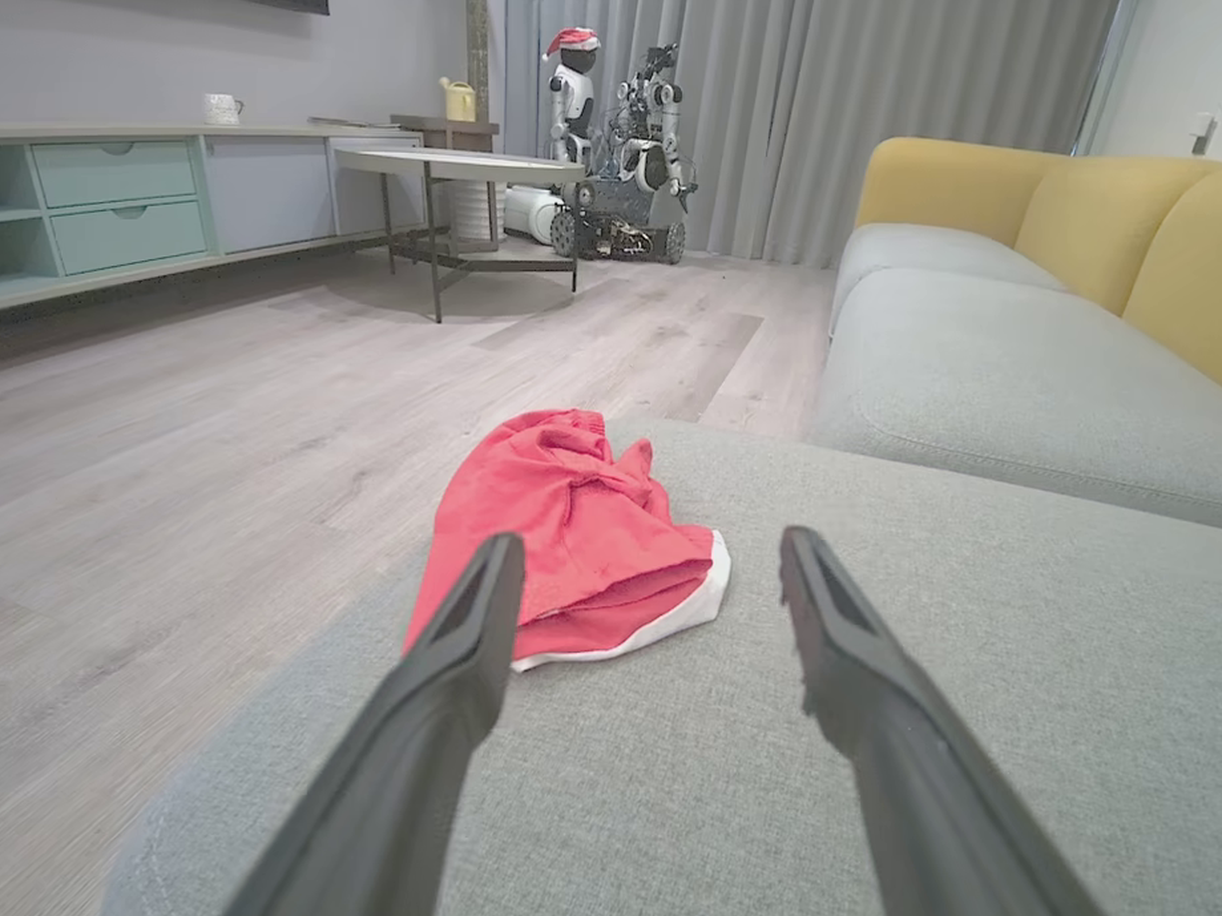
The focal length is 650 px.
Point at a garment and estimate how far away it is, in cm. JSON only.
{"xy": [626, 573], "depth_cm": 30.7}
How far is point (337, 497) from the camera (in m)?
1.09
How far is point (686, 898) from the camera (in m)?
0.22
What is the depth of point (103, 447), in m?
1.17
